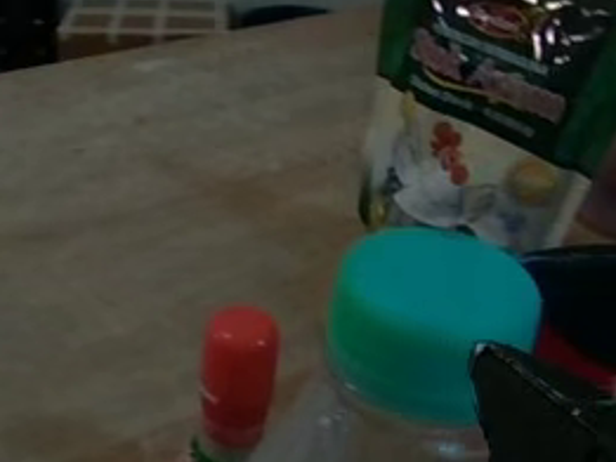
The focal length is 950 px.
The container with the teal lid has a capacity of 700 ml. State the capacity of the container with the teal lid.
700 ml

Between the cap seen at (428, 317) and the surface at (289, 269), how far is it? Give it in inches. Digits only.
16.3

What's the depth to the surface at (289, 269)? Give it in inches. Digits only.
22.1

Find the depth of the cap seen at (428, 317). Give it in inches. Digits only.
5.8

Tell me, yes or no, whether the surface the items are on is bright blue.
No, it's brownish.

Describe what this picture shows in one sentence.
A dim, blurry close-up shows a clear container with a teal lid, a red-capped bottle and a green and white printed package on a wooden-looking surface, with a dark gripper part at the right edge.

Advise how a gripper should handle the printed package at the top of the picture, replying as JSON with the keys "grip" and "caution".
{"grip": "close gently on the sides of the package", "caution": "avoid squeezing hard, as the packaging could crumple or tear"}

